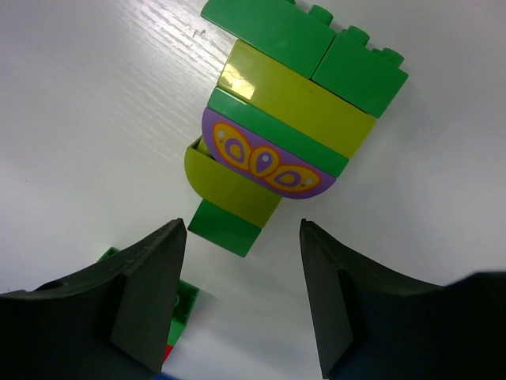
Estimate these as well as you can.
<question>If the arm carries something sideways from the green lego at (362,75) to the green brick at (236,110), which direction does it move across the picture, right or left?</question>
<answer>left</answer>
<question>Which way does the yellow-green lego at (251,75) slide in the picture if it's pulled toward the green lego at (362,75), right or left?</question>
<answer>right</answer>
